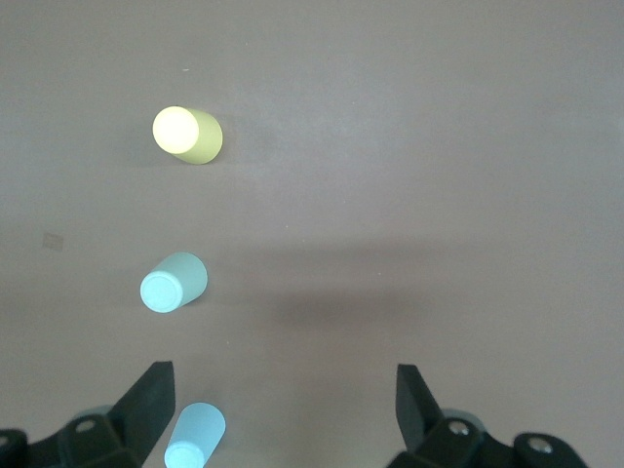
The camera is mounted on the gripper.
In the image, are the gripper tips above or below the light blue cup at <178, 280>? The gripper tips appear below the light blue cup at <178, 280> in the image.
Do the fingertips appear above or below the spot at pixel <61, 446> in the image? In the image, the fingertips are above the spot at pixel <61, 446>.
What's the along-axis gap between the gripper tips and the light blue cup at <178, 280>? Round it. Approx. 13 in.
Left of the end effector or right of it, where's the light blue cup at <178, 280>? Hmm, left.
